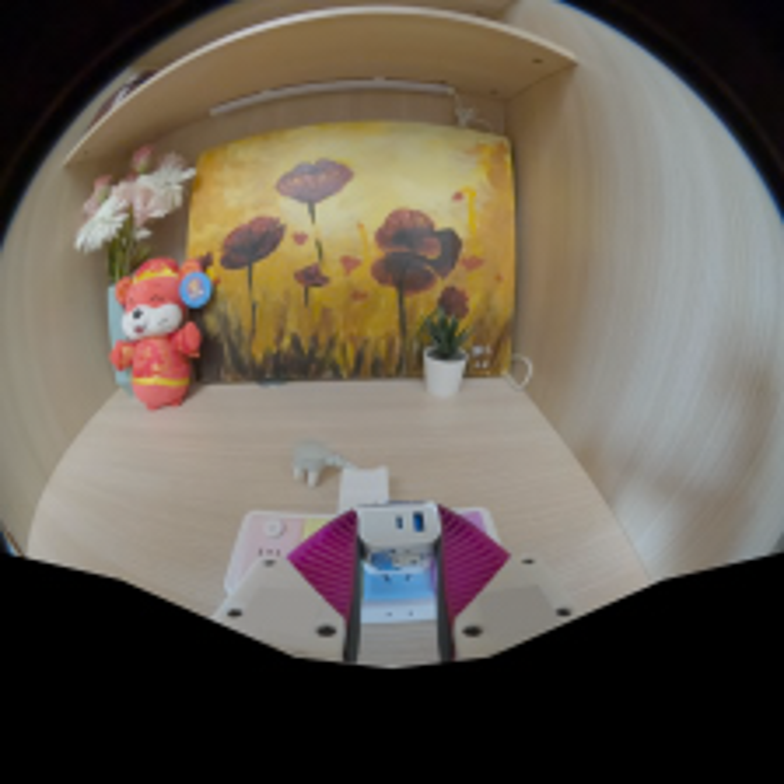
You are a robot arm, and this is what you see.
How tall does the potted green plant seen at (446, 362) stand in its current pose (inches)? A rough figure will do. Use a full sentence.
In this pose, the height of the potted green plant seen at (446, 362) is 5 inches.
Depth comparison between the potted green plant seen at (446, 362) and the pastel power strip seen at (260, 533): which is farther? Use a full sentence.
From the camera's viewpoint, the farther of the potted green plant seen at (446, 362) and the pastel power strip seen at (260, 533) is the potted green plant.
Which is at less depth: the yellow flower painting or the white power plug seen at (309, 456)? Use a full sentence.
Comparing how far the yellow flower painting and the white power plug seen at (309, 456) are from the camera, the nearer is the white power plug.
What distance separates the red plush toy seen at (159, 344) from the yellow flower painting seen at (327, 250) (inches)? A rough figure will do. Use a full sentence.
Measured point to point, the red plush toy seen at (159, 344) and the yellow flower painting seen at (327, 250) are 11 inches apart.
